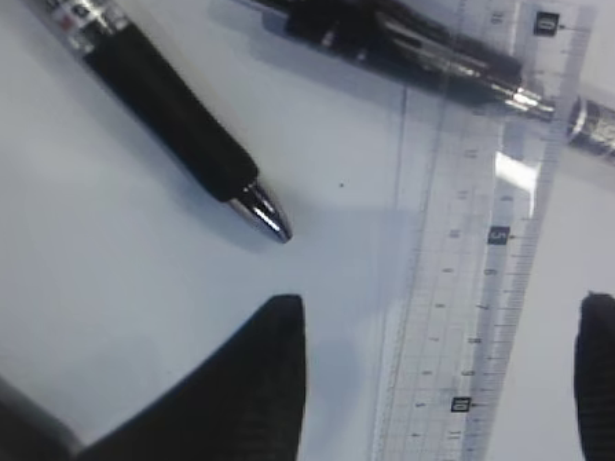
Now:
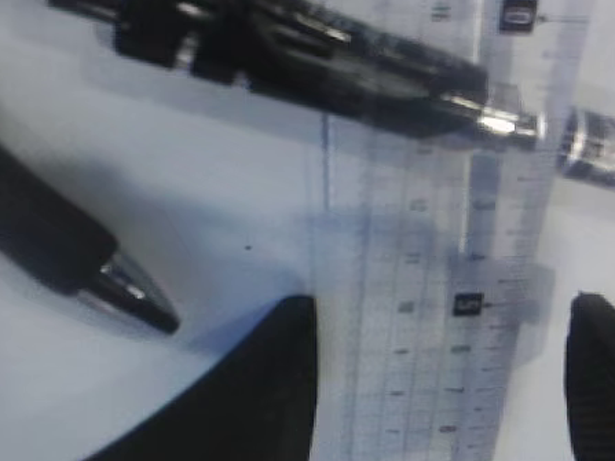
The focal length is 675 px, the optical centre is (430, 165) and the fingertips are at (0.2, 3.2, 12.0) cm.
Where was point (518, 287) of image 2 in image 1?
[534, 224]
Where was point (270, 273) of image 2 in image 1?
[356, 204]
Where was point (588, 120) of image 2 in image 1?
[588, 105]
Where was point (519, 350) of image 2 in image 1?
[531, 277]
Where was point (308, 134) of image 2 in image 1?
[392, 103]
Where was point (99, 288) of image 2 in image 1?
[244, 199]
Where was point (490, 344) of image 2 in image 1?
[511, 270]
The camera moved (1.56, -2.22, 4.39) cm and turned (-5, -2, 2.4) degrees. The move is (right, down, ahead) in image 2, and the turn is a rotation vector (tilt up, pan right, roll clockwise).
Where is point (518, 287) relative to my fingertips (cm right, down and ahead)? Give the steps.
Match in image 1: (534, 224)
Lens distortion: small
Corrected for the turn = (534, 224) rotated by (5, 2, -2.4) degrees = (559, 160)
Parallax in y = 160 - 287 = -127 px
Pixels from centre = 160 - 165 = -5 px
Depth = (focal length · move down - pixels from centre · move ahead) / parallax = (675 · (-2.22) - (-5) · 4.39) / (-127) = (-1498.5 - (-21.95)) / (-127) = -1476.55 / (-127) = 11.6 cm
Right of the camera = (x - centre x) · depth / focal length = (518 - 430) · 11.6 / 675 = 1.5 cm
Down from the camera = (y - centre y) · depth / focal length = (287 - 165) · 11.6 / 675 = 2.1 cm
Offset = (right, down, depth) - fingertips = (1.5, 2.1, 11.6) - (0.2, 3.2, 12.0) = (1.3, -1.1, -0.4) cm
Is that point where the fingertips would close? maybe
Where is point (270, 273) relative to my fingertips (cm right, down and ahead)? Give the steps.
Match in image 1: (356, 204)
Lens distortion: small
Corrected for the turn = (356, 204) rotated by (5, 2, -2.4) degrees = (380, 148)
Parallax in y = 148 - 273 = -125 px
Pixels from centre = 148 - 165 = -17 px
Depth = (focal length · move down - pixels from centre · move ahead) / parallax = (675 · (-2.22) - (-17) · 4.39) / (-125) = (-1498.5 - (-74.63)) / (-125) = -1423.87 / (-125) = 11.4 cm
Right of the camera = (x - centre x) · depth / focal length = (270 - 430) · 11.4 / 675 = -2.7 cm
Down from the camera = (y - centre y) · depth / focal length = (273 - 165) · 11.4 / 675 = 1.8 cm
Offset = (right, down, depth) - fingertips = (-2.7, 1.8, 11.4) - (0.2, 3.2, 12.0) = (-2.9, -1.4, -0.6) cm
Is that point where the fingertips would close? maybe
